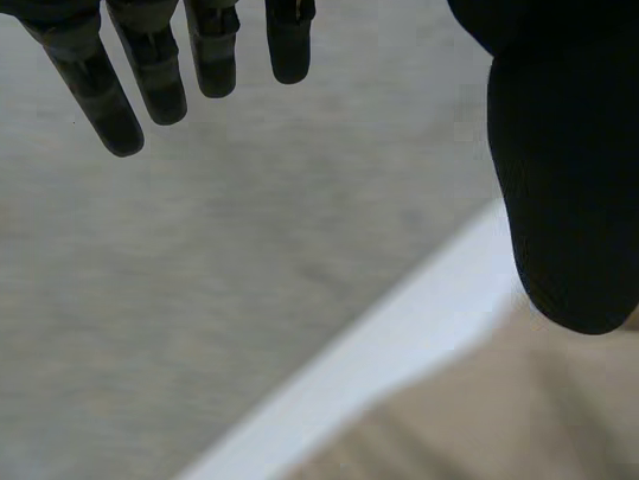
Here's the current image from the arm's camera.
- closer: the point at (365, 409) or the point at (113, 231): point at (365, 409)
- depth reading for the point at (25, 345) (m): 0.569
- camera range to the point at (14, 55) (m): 0.582
